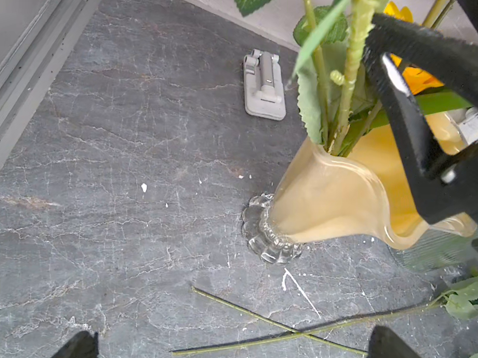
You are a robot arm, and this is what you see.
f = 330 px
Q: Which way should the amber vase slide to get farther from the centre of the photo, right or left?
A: right
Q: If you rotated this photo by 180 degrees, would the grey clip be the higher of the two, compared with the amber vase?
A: no
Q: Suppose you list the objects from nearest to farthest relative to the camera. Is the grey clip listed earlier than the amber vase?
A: no
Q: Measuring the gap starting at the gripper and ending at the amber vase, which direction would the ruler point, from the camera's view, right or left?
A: right
